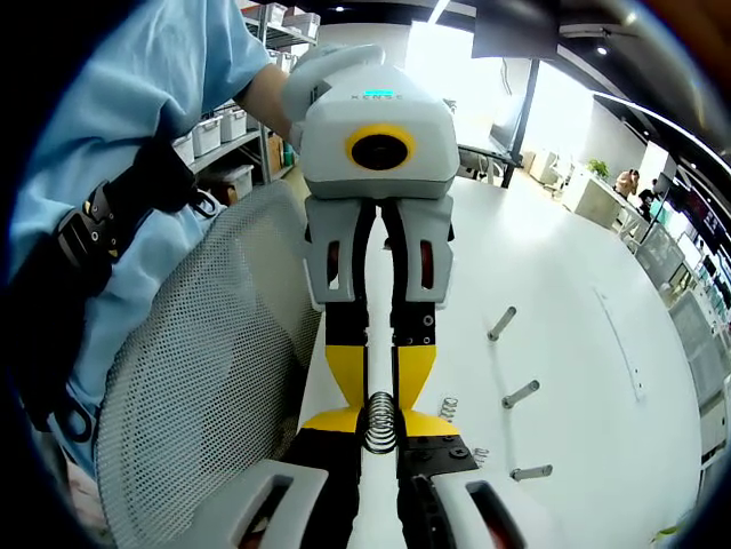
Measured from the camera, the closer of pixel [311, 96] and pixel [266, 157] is pixel [311, 96].
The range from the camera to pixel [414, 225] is 13 centimeters.
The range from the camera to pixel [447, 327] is 31 centimeters.
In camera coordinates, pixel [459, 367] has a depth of 27 centimeters.
